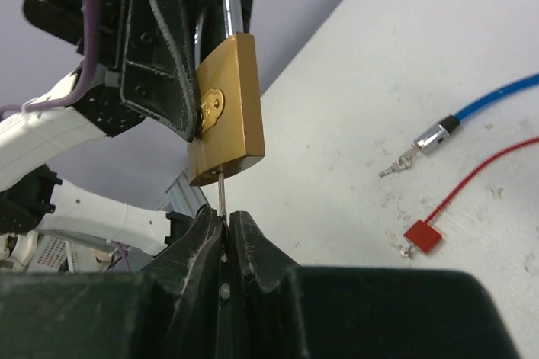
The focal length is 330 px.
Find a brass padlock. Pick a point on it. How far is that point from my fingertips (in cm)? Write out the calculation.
Where the fingertips would meet: at (225, 216), depth ≈ 14.9 cm
Brass padlock: at (226, 151), depth ≈ 13.0 cm
Forward = object depth - fingertip depth = 13.0 - 14.9 = -1.9 cm
Right of the fingertips ≈ 0.1 cm
Down from the fingertips ≈ -2.8 cm
Straight-line distance = √(forward² + right² + down²) = √((-1.9)² + 0.1² + (-2.8)²) = 3.4 cm
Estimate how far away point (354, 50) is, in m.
0.662
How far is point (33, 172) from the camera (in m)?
0.453
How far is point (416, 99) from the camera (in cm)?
52.7
